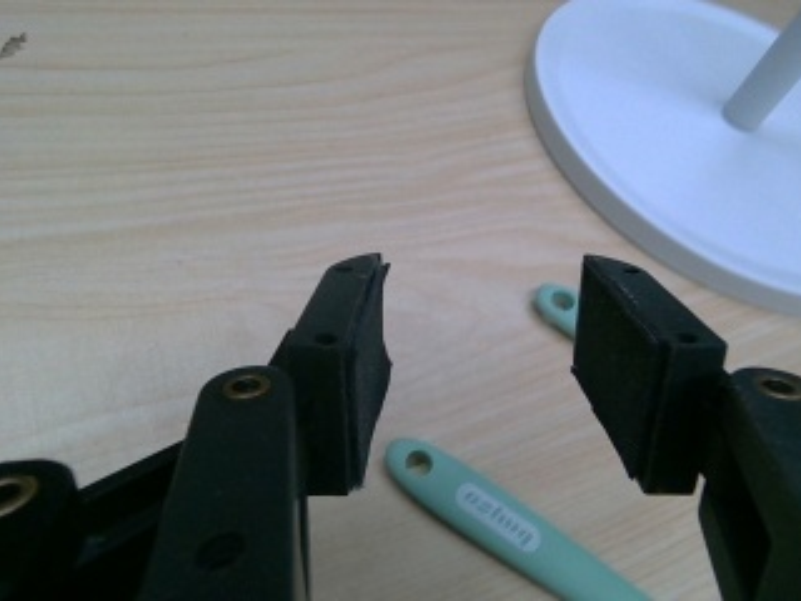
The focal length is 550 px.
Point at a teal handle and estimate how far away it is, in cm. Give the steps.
Position in the image: (449, 489)
Opposite edges: (496, 554), (525, 510)
Size in the image = √((525 - 496)² + (554 - 510)²) = 53 px
Physical size ≈ 1.3 cm
Depth = focal length × physical size / size in the image = 550 × 1.3 / 53 = 13.5 cm
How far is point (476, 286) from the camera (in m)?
0.187
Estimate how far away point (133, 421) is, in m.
0.140
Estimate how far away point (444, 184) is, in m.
0.209
